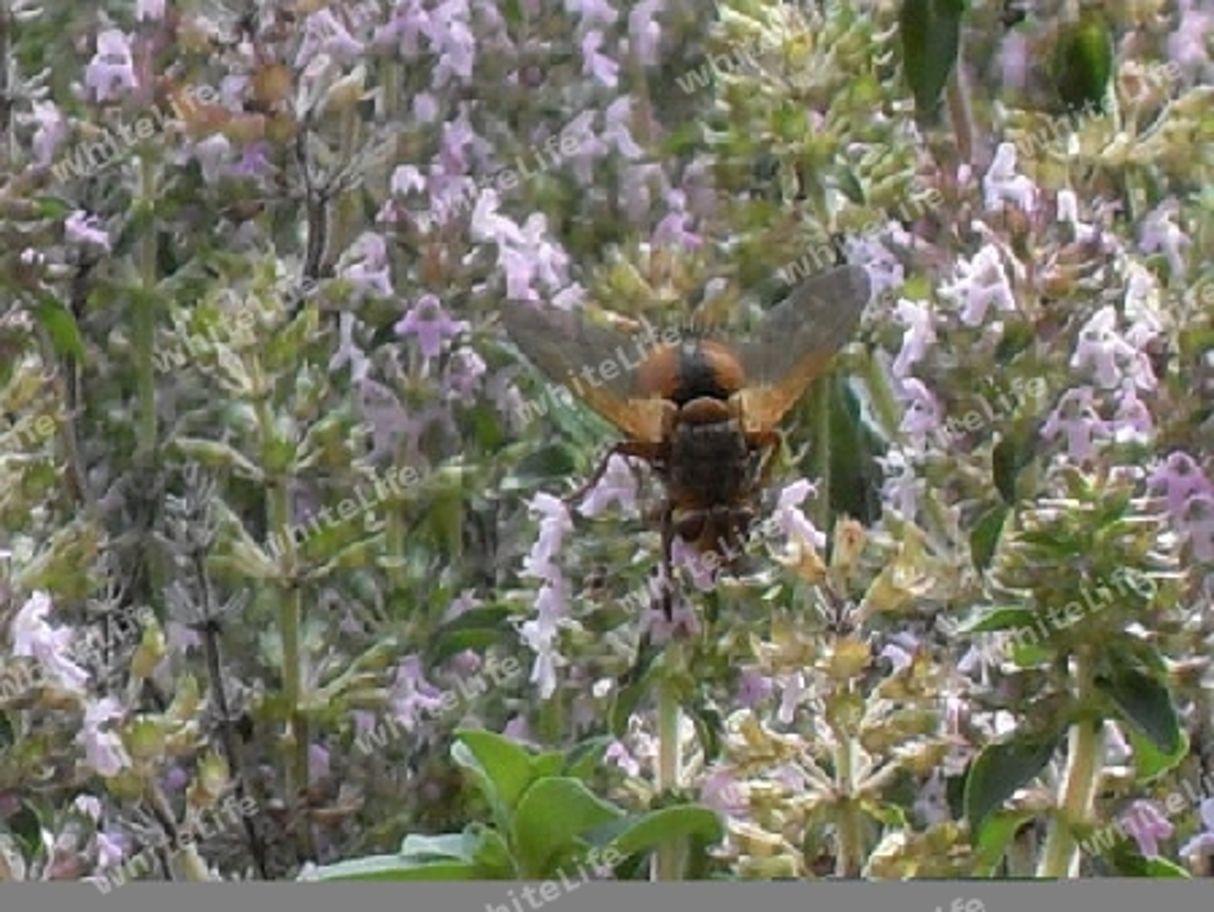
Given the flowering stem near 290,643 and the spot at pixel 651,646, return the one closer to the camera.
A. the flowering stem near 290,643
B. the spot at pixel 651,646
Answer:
B
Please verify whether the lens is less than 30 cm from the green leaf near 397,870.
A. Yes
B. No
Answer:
A
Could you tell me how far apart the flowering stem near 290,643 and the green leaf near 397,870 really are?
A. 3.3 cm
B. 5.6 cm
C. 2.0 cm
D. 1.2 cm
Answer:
A
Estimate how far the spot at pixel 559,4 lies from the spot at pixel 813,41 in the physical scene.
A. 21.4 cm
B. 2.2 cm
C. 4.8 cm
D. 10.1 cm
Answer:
C
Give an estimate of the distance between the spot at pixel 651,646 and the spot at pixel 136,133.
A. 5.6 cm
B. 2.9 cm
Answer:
A
